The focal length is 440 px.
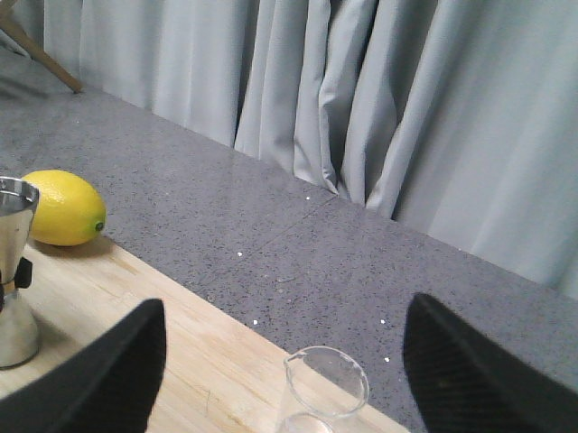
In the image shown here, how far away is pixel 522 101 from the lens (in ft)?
1.694

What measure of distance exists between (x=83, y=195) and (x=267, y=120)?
1.123ft

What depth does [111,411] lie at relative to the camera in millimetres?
82

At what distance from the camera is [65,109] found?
73.9 cm

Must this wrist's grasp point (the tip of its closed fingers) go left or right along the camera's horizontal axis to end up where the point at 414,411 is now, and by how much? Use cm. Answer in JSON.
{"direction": "right", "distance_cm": 9.4}

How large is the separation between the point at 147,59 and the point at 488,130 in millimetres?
571

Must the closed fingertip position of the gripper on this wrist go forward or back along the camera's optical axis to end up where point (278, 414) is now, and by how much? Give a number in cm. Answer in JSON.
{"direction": "forward", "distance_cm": 17.3}

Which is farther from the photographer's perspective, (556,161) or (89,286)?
(556,161)

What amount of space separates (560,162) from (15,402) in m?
0.557

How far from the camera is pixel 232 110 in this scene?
2.376 ft

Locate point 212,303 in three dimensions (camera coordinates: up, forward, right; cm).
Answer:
(-8.8, 40.6, -7.3)

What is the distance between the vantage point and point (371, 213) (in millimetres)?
628

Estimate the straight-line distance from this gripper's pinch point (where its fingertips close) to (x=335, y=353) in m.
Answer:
0.171

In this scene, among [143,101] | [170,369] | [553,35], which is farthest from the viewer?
[143,101]

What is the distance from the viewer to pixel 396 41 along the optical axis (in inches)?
21.13

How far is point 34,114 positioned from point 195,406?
59.9 centimetres

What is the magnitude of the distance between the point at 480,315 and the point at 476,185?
18.1cm

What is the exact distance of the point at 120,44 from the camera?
79.0cm

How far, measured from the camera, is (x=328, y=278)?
0.476m

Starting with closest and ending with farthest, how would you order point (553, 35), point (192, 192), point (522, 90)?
point (553, 35)
point (522, 90)
point (192, 192)

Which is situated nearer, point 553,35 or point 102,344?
point 102,344

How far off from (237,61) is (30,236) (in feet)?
1.378

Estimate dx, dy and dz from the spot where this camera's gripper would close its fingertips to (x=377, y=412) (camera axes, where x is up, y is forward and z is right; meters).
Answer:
(-0.114, 0.198, 0.060)

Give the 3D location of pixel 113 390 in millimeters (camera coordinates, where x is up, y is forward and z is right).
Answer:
(-34, 83, -33)

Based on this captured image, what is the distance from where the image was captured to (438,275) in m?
0.523

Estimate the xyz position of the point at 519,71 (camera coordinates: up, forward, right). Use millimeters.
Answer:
(156, 513, 261)

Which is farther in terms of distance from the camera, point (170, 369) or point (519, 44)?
point (519, 44)
